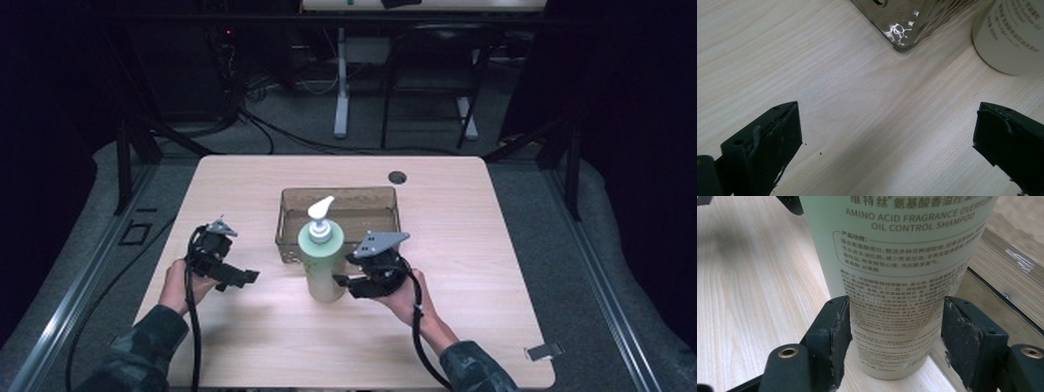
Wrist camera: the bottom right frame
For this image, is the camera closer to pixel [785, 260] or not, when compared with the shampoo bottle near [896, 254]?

No

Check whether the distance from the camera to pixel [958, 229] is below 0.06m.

No

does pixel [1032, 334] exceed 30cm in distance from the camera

No

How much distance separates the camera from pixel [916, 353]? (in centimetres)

15.0

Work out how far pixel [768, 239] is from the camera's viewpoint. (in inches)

12.1

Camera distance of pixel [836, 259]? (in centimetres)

8.2

